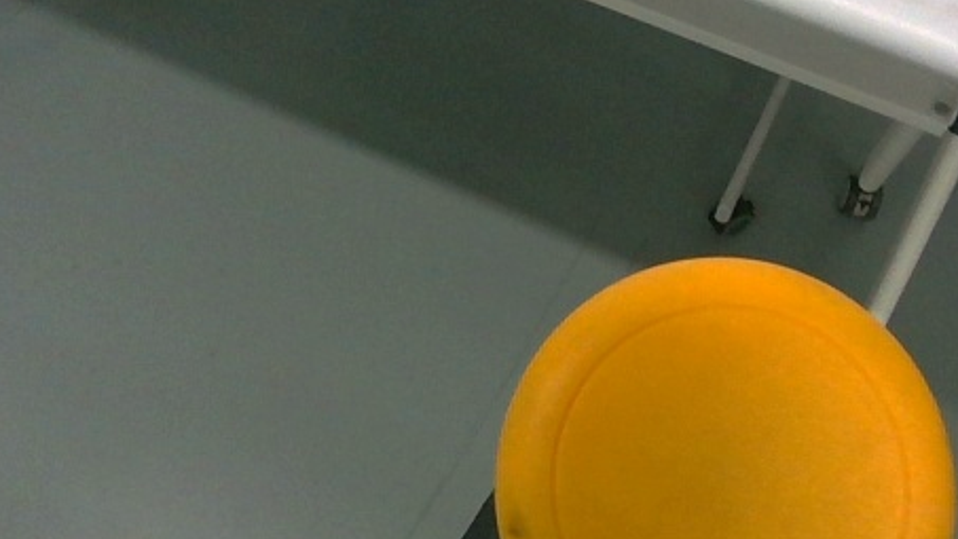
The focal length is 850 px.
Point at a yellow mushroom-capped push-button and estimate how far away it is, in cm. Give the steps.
Location: (726, 489)
Edge pixels: (495, 494), (956, 494)
Apparent size = 956 - 495 = 461 px
Actual size ≈ 3.7 cm
Distance from the camera = focal length × actual size / apparent size = 850 × 3.7 / 461 = 6.8 cm
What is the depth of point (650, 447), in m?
0.069
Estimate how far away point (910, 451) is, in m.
0.068
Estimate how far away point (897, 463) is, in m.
0.068
